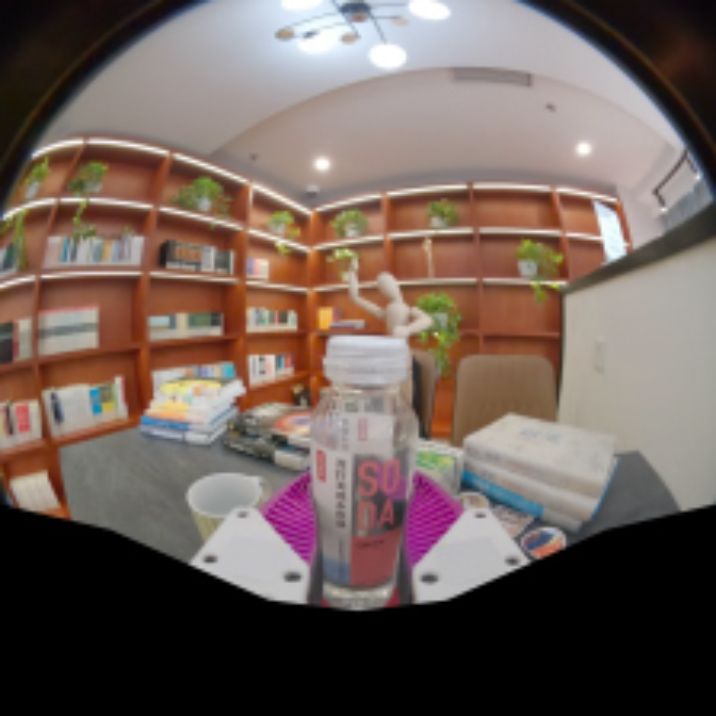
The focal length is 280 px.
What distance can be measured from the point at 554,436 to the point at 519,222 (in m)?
2.196

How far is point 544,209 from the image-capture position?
5.644ft

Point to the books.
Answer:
[91,330]

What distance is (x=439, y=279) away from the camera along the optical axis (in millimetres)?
2101

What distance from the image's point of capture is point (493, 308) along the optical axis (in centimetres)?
200.7

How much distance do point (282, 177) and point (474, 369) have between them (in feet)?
7.222

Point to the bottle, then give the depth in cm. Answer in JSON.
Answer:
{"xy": [365, 449], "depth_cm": 9.5}

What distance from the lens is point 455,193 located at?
1.979m

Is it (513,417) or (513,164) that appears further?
(513,164)

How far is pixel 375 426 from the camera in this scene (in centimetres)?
9.6

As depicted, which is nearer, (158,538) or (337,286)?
(158,538)

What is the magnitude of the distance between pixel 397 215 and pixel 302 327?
4.546 ft

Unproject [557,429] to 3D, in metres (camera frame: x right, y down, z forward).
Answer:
(0.327, 0.121, 0.362)

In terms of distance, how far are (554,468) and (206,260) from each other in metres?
2.020

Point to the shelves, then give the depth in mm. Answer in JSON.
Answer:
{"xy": [129, 282], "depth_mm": 1191}

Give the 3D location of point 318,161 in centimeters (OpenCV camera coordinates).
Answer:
(-33.3, -155.7, 181.1)

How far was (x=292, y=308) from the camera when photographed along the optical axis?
100.26 inches

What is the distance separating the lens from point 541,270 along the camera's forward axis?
5.534ft

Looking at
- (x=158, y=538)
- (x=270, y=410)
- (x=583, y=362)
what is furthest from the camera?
(x=583, y=362)

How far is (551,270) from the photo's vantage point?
1662 millimetres
